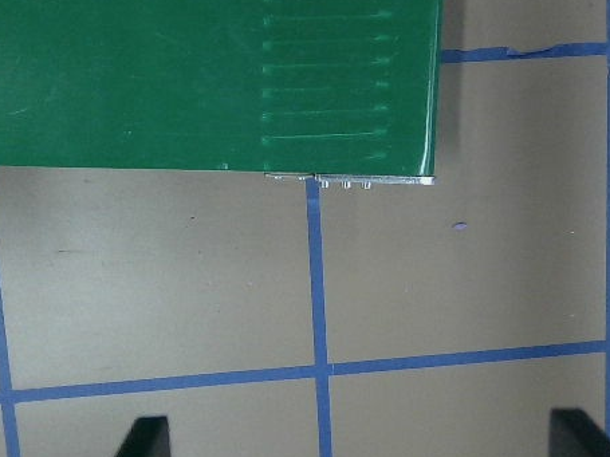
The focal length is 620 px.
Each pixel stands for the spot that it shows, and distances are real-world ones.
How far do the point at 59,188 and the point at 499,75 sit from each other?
0.342 meters

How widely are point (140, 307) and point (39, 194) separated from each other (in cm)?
11.3

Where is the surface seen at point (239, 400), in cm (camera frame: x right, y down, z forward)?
(-5.2, 13.6, 50.1)

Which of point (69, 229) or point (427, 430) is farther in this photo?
point (427, 430)

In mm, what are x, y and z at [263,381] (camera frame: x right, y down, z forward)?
(-33, 121, 499)

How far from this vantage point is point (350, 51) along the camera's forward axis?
388 mm

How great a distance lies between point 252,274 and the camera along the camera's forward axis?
48.2 cm

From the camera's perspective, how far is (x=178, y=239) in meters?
0.474

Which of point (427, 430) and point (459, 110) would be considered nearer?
point (459, 110)

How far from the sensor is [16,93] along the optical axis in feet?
1.254

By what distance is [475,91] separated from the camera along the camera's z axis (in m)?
0.467

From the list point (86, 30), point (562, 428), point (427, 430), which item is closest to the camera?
point (562, 428)

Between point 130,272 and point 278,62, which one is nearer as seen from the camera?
point 278,62

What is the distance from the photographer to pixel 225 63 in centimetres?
38.6

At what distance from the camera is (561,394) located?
51.7cm

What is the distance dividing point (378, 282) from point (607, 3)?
277 mm

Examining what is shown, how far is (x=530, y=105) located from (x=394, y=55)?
0.143m

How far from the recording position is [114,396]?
494 mm

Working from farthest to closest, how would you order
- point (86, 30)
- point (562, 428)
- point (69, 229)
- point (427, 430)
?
point (427, 430) > point (69, 229) > point (86, 30) > point (562, 428)

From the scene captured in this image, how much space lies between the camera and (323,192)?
47.4 cm

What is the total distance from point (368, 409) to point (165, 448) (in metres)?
0.385

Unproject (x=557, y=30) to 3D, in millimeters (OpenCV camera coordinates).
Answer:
(192, -151, 462)

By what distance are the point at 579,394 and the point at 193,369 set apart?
31.7 cm
